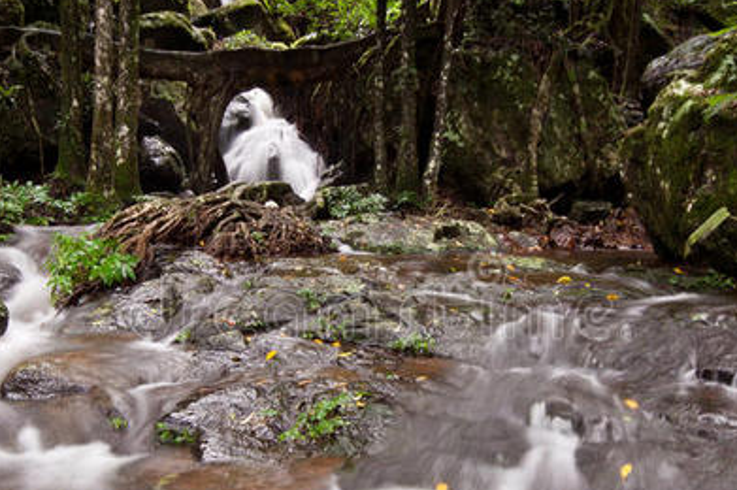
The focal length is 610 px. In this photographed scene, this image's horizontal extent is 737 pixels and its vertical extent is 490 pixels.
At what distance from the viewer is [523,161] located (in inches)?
467

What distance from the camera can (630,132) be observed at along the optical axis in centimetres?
772

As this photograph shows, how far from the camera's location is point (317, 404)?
4.22 metres

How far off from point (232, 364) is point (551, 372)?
2.60 m

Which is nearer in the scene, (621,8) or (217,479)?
(217,479)

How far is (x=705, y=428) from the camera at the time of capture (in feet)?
12.3

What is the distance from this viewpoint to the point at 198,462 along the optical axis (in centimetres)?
383

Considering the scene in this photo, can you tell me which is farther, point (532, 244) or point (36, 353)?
point (532, 244)

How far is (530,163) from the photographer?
38.6ft

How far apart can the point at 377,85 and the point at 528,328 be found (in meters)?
7.43

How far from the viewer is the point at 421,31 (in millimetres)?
12649

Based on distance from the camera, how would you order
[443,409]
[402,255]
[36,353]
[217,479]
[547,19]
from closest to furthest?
[217,479] → [443,409] → [36,353] → [402,255] → [547,19]

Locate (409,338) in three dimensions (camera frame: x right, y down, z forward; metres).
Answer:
(0.37, 0.84, 5.42)

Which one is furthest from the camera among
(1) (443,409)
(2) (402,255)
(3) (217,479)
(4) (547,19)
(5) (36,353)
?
(4) (547,19)

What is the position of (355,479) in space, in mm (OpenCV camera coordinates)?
(-78, 1417, 3594)

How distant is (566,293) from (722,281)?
62.1 inches

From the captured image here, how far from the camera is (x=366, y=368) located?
490 centimetres

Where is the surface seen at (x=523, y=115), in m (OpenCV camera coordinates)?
(3.02, -2.48, 12.14)

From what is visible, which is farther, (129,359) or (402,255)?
(402,255)

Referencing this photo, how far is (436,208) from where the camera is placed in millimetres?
11314

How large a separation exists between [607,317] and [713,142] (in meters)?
2.50

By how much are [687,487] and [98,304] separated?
551 centimetres

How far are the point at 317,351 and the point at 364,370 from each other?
53 cm
